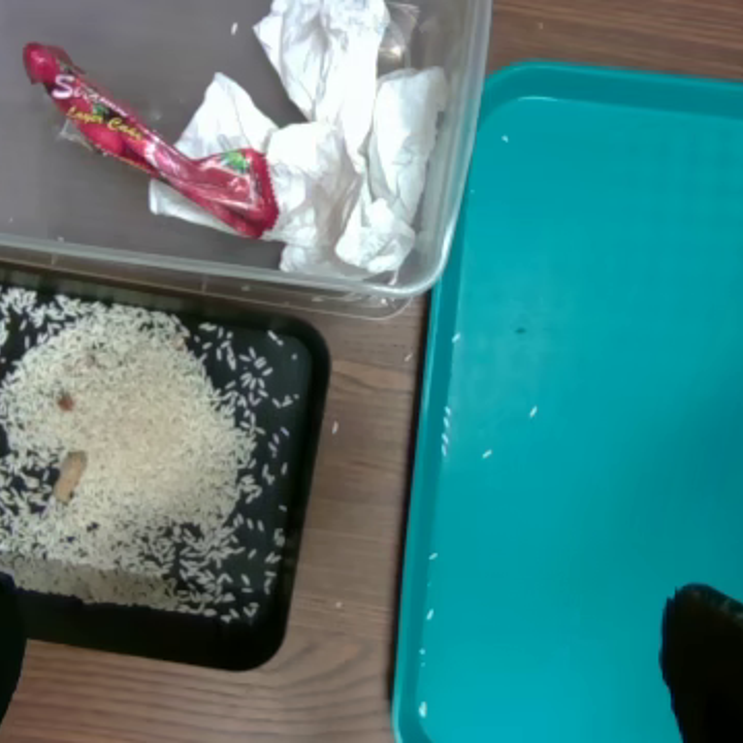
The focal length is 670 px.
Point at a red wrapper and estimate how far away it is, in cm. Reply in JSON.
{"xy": [223, 182], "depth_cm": 34.0}
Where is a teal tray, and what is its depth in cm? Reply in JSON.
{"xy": [671, 300], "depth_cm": 38.4}
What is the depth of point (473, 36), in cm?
27.8
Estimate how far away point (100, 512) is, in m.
0.376
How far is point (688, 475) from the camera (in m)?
0.386
